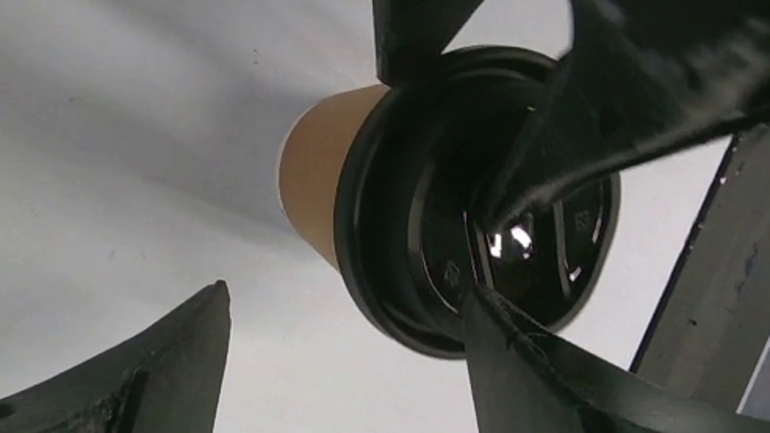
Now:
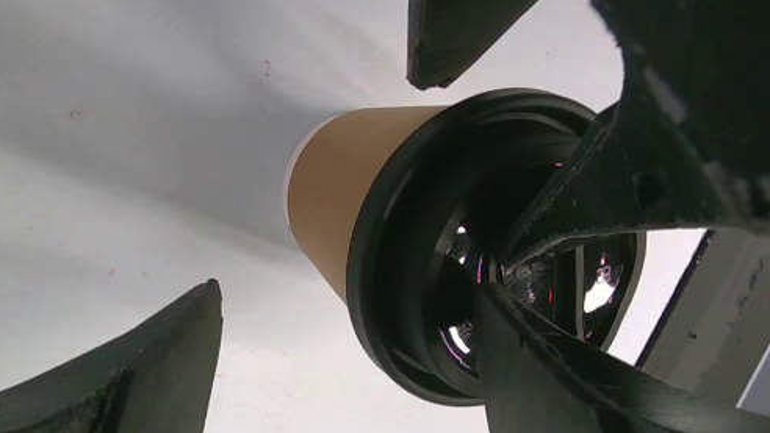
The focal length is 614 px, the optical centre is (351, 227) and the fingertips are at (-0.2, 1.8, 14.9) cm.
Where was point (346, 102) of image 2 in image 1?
[331, 87]
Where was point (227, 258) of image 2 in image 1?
[224, 243]
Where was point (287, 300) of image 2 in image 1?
[283, 285]
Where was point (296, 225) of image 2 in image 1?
[289, 209]
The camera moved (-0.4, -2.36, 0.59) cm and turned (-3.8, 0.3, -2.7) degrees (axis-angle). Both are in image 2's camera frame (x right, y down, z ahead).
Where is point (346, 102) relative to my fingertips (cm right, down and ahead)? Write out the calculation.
Same point in image 1: (331, 87)
Lens distortion: small
With the camera's turn undone = (331, 87) rotated by (3.8, -0.3, 2.7) degrees = (335, 43)
Parallax in y = 43 - 102 = -59 px
Pixels from centre = 43 - 227 = -184 px
Depth = (focal length * move down - pixels from centre * move ahead) / parallax = (614 * (-2.36) - (-184) * 0.59) / (-59) = (-1449.04 - (-108.56)) / (-59) = -1340.48 / (-59) = 22.7 cm
Right of the camera = (x - centre x) * depth / focal length = (346 - 351) * 22.7 / 614 = -0.2 cm
Down from the camera = (y - centre y) * depth / focal length = (102 - 227) * 22.7 / 614 = -4.6 cm
Offset = (right, down, depth) - fingertips = (-0.2, -4.6, 22.7) - (-0.2, 1.8, 14.9) = (0.0, -6.4, 7.8) cm
Is that point where the fingertips would close? no
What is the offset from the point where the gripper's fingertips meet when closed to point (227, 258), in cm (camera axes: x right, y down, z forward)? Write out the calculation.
Same point in image 1: (224, 243)
Lens distortion: small
With the camera's turn undone = (224, 243) rotated by (3.8, -0.3, 2.7) degrees = (221, 196)
Parallax in y = 196 - 258 = -62 px
Pixels from centre = 196 - 227 = -31 px
Depth = (focal length * move down - pixels from centre * move ahead) / parallax = (614 * (-2.36) - (-31) * 0.59) / (-62) = (-1449.04 - (-18.29)) / (-62) = -1430.75 / (-62) = 23.1 cm
Right of the camera = (x - centre x) * depth / focal length = (227 - 351) * 23.1 / 614 = -4.7 cm
Down from the camera = (y - centre y) * depth / focal length = (258 - 227) * 23.1 / 614 = 1.2 cm
Offset = (right, down, depth) - fingertips = (-4.7, 1.2, 23.1) - (-0.2, 1.8, 14.9) = (-4.5, -0.6, 8.2) cm
Is that point where the fingertips would close? no
